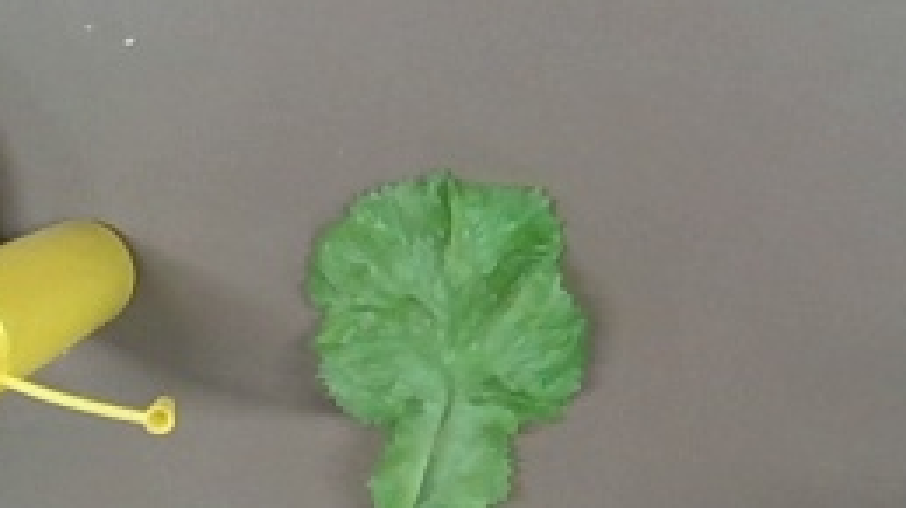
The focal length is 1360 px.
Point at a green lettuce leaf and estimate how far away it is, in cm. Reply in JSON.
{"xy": [456, 331], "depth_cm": 57.0}
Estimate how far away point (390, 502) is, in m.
0.577
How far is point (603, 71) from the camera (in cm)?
56.3
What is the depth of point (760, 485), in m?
0.584
